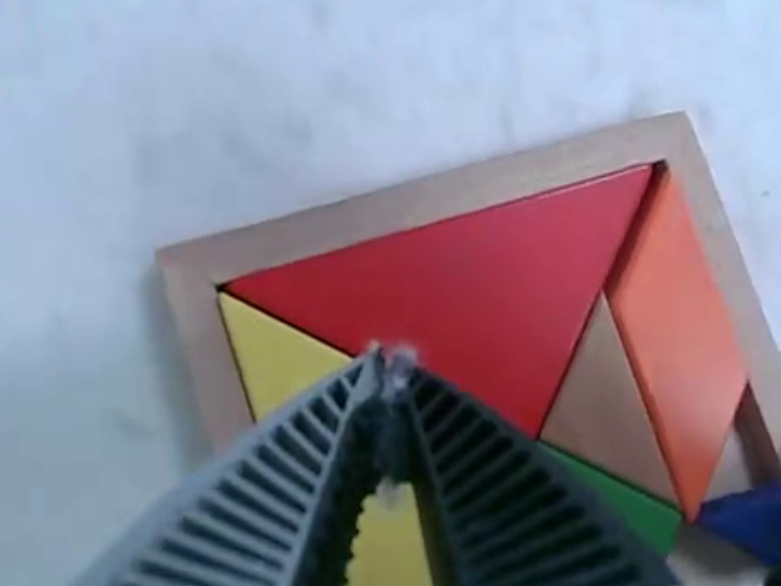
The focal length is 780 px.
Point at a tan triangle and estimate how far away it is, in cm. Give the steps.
Pixel: (597, 421)
Edges: (542, 432), (640, 398)
Size in pixels = √((640 − 542)² + (432 − 398)²) = 104 px
Actual size ≈ 2.1 cm
Depth = focal length × actual size ÷ size in pixels = 780 × 2.1 ÷ 104 = 15.8 cm
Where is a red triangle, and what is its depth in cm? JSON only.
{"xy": [490, 290], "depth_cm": 15.0}
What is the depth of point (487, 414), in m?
0.109
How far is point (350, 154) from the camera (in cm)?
15.7
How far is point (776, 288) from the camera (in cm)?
17.1
